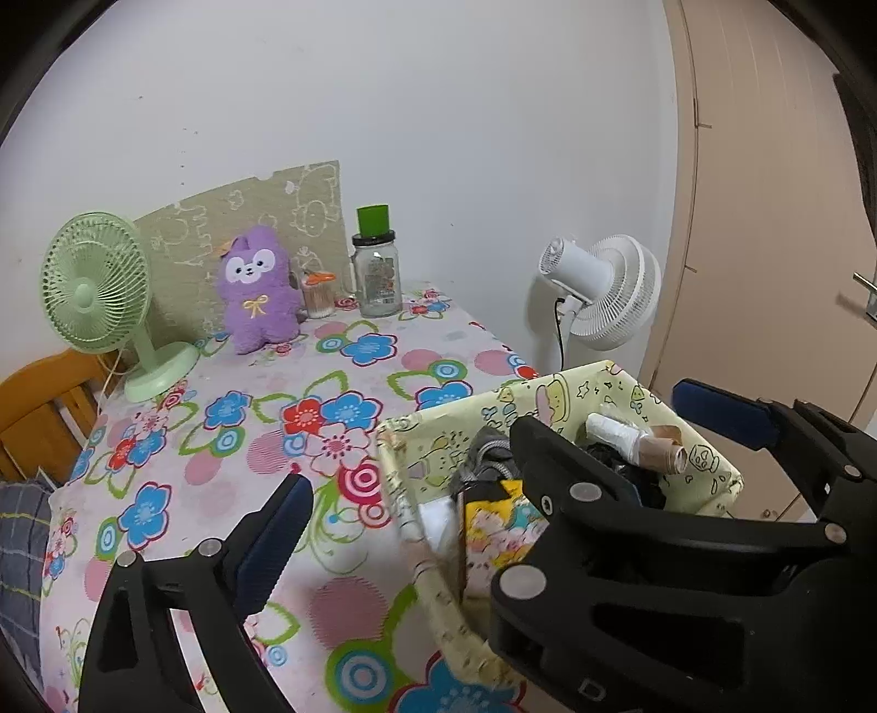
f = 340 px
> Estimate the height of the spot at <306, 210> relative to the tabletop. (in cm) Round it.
19 cm.
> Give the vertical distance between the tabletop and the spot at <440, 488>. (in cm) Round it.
3 cm.
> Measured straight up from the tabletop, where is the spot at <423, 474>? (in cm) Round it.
5 cm.
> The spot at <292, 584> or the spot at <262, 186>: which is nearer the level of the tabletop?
The spot at <292, 584>.
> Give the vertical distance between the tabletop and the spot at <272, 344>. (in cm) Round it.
0 cm.
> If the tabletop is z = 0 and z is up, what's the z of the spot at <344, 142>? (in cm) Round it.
32 cm.
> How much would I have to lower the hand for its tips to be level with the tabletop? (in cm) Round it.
13 cm.
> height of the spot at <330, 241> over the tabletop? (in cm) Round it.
12 cm.
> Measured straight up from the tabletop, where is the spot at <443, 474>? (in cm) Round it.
4 cm.
